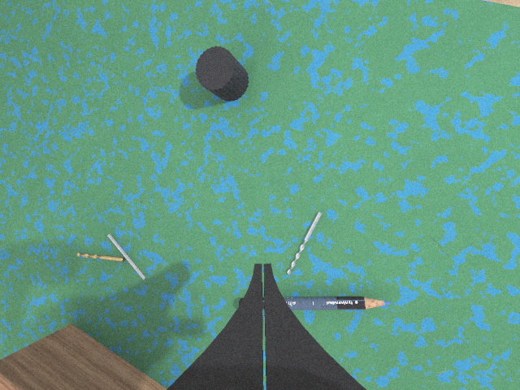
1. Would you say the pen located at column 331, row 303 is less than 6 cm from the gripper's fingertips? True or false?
False
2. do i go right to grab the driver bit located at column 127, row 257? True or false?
False
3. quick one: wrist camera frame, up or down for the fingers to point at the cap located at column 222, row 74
Up
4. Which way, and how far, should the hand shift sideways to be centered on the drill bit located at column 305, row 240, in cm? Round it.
Right by 3 cm
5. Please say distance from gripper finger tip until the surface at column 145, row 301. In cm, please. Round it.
About 18 cm
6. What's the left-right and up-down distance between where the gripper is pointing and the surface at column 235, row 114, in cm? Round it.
Left by 2 cm / up by 7 cm
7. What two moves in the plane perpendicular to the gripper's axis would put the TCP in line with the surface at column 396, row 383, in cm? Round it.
Right by 10 cm / down by 11 cm
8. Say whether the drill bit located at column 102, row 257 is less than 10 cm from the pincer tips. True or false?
False
